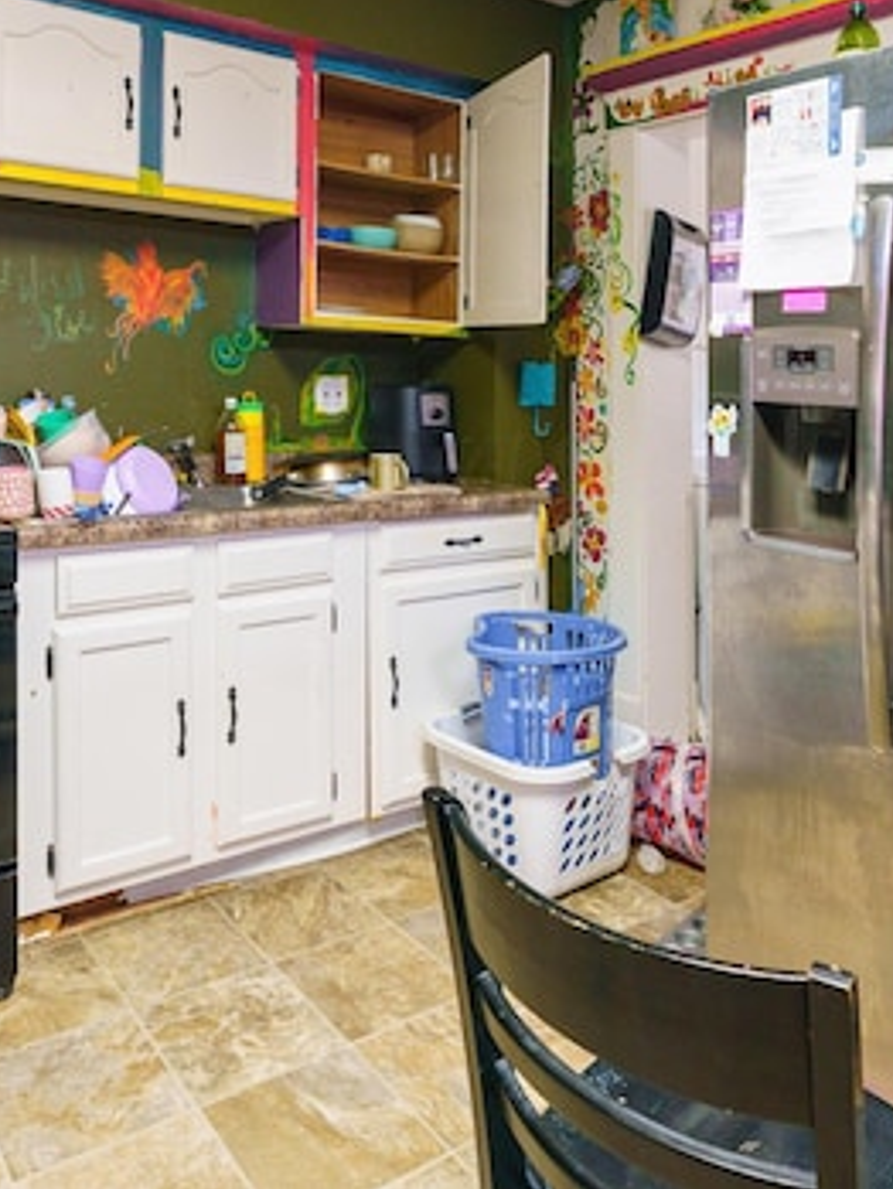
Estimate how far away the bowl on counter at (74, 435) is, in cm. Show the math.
Endpoints: (38, 445), (110, 444)
True size ≈ 18.6 cm
Size in the image = √((110 − 38)² + (445 − 444)²) = 72 px
Focal length ≈ 1080 px
Distance = focal length × true size ÷ size in the image = 1080 × 18.6 ÷ 72 = 279.0 cm
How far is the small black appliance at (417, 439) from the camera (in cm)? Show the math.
Endpoints: (414, 384), (414, 480)
True size ≈ 31.3 cm
Size in the image = 480 − 384 = 96 px
Distance = focal length × true size ÷ size in the image = 1080 × 31.3 ÷ 96 = 352.1 cm
